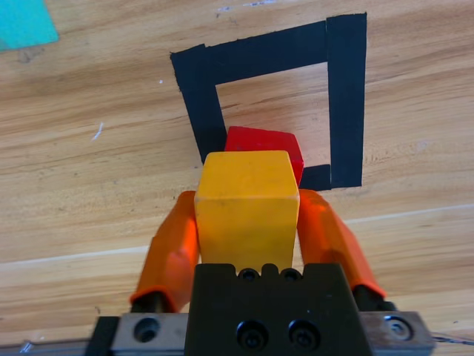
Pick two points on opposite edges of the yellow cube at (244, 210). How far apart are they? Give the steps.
True size ≈ 4.0 cm
Edge pixels: (195, 210), (298, 210)
Size in the image = 298 - 195 = 103 px
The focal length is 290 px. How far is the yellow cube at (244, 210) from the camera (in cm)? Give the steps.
Distance from the camera = focal length · true size / size in the image = 290 · 4.0 / 103 = 11.3 cm
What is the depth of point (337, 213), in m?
0.21
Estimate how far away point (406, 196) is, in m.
0.20
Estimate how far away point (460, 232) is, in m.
0.21
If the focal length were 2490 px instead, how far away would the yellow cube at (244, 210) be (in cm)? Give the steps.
Distance from the camera = focal length · true size / size in the image = 2490 · 4.0 / 103 = 96.7 cm
